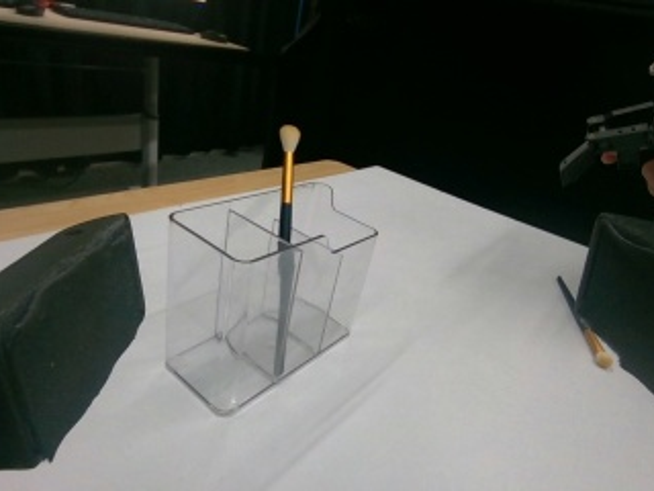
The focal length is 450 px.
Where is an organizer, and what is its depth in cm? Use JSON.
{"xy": [264, 291], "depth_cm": 22.6}
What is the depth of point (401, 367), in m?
0.319
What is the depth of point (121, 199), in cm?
50.6
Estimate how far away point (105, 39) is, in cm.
105.9
